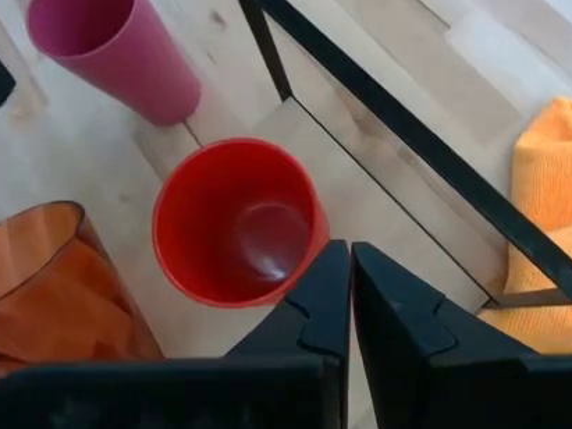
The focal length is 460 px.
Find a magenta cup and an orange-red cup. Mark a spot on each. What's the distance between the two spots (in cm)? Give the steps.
Magenta cup: pixel (98, 31), depth ≈ 33.9 cm
Orange-red cup: pixel (240, 224), depth ≈ 31.3 cm
Difference in the image plane ≈ 18.1 cm
Depth difference = 33.9 - 31.3 = 2.6 cm
Total distance = √(difference in the image plane² + depth difference²) = √(18.1² + 2.6²) = 18.3 cm
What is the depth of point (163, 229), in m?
0.23
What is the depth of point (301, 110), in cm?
33.6
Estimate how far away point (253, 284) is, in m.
0.30
